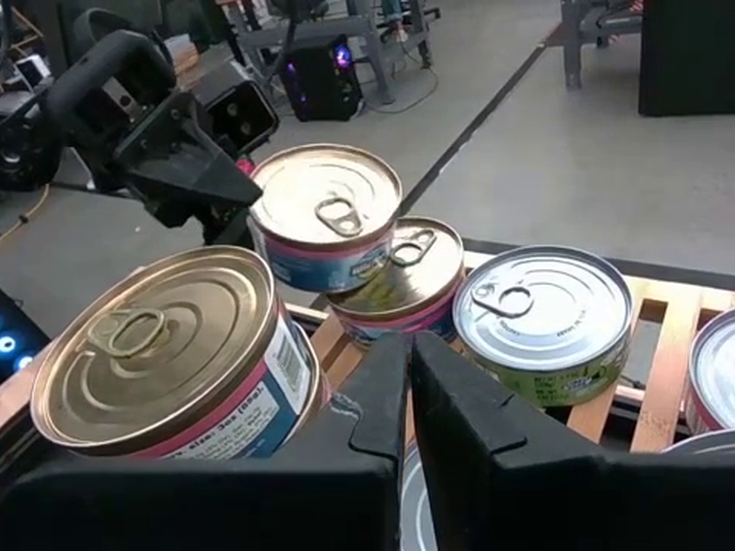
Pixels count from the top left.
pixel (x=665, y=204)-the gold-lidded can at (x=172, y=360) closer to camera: The gold-lidded can at (x=172, y=360)
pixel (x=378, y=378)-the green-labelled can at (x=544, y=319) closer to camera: Pixel (x=378, y=378)
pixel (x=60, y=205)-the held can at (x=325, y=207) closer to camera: The held can at (x=325, y=207)
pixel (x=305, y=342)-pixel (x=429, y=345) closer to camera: Pixel (x=429, y=345)
